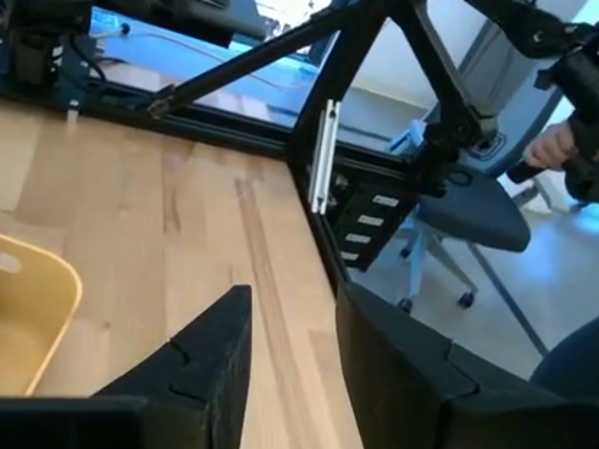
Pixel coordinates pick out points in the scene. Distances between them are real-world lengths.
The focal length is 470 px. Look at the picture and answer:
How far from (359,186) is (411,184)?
0.093 meters

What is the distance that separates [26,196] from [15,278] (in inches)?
5.98

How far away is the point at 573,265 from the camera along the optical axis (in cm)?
288.7

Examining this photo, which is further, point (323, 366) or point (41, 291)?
point (323, 366)

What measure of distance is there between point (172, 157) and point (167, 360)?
54.6 centimetres

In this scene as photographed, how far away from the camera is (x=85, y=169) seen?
49.6cm

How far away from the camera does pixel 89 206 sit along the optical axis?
1.498 feet

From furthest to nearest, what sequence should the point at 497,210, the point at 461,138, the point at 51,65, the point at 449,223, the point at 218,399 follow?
the point at 497,210, the point at 449,223, the point at 461,138, the point at 51,65, the point at 218,399

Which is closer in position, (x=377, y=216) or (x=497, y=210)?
(x=377, y=216)

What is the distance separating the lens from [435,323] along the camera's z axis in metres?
1.928

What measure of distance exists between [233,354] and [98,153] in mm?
516

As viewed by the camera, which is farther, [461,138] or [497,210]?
[497,210]

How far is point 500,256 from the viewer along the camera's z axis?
2569 mm

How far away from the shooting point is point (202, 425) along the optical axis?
5.2 centimetres

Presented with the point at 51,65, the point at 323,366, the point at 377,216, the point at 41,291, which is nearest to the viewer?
the point at 41,291

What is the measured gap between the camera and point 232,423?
0.237ft

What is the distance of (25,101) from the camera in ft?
1.697

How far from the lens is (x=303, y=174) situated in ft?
2.215

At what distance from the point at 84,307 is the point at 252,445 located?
0.575ft

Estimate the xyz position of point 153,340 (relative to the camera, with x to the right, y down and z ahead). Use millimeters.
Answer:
(-122, 97, 378)

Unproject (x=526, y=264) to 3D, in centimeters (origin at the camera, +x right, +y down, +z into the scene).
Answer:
(121.9, 21.5, 264.0)

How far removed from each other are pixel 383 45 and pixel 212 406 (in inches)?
139.62

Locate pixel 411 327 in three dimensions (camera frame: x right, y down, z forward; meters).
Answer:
(0.019, 0.018, 0.082)
